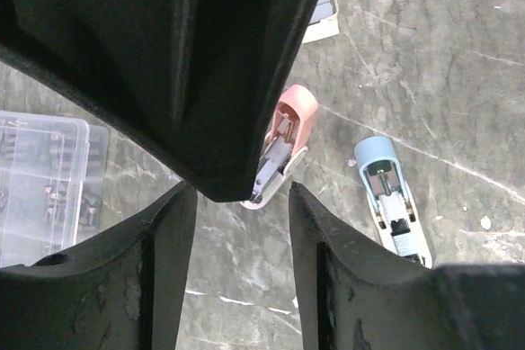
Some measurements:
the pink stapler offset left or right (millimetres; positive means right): 25
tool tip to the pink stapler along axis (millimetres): 92
